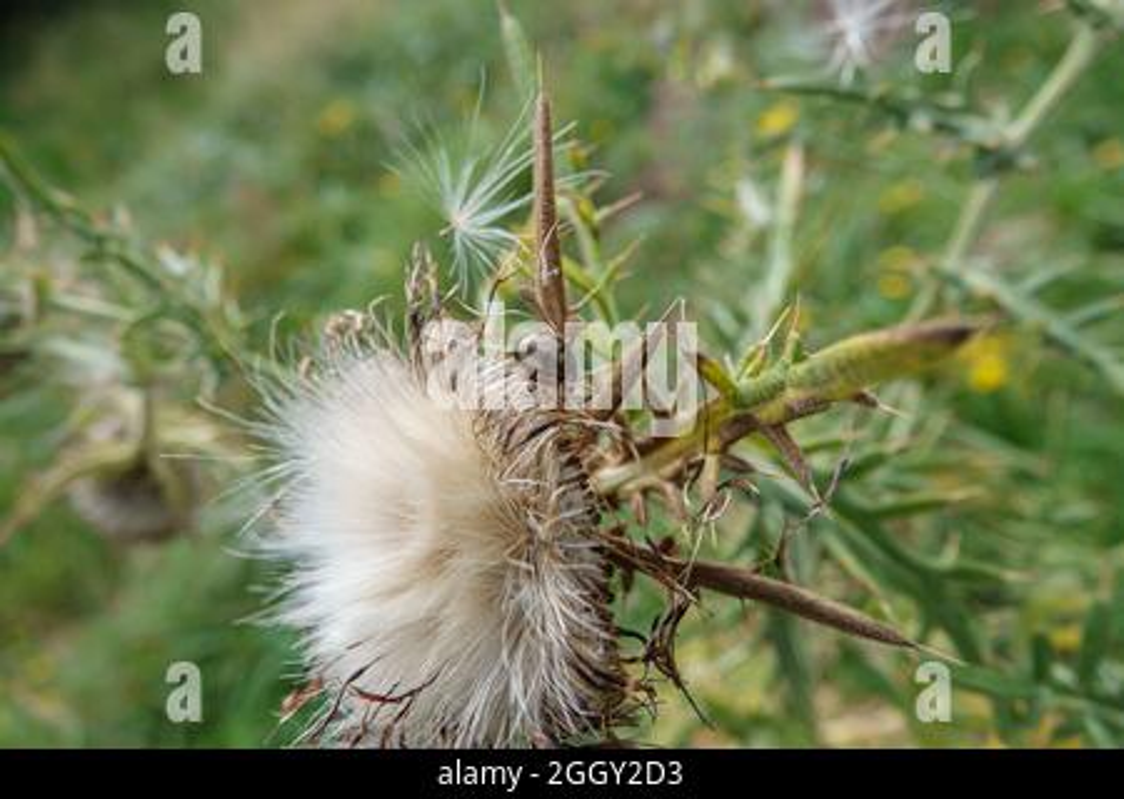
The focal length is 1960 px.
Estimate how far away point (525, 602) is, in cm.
21.1
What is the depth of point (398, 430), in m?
0.215
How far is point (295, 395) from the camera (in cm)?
23.0
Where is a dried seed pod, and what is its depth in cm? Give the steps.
Location: (443, 555)
Opposite edges: (338, 345), (528, 745)
Span in pixels = √((528 - 338)² + (745 - 345)²) = 443 px
Physical span ≈ 4.8 cm
Distance from the camera = focal length · physical span / span in pixels = 1960 · 4.8 / 443 = 21.2 cm
